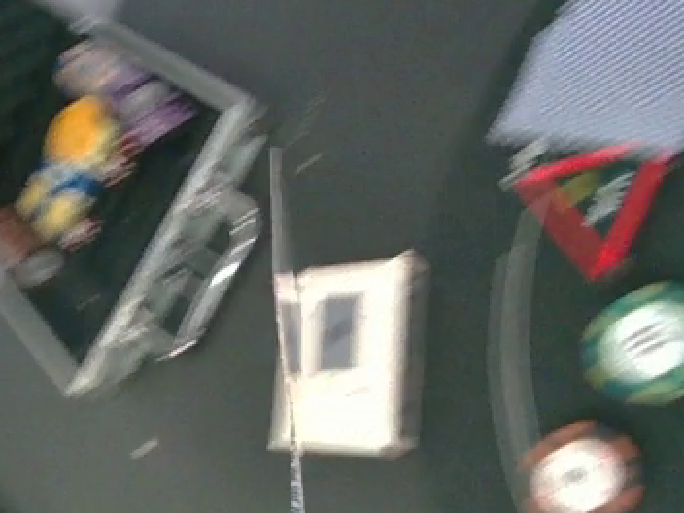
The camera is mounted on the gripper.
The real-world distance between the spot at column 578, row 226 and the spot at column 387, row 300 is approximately 91 millimeters.
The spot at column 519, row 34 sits 384 millimeters from the camera.
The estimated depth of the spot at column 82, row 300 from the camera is 522 millimeters.
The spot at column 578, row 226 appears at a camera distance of 328 millimeters.
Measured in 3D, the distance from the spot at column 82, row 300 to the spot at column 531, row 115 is 327 millimeters.
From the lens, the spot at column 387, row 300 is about 364 millimeters away.
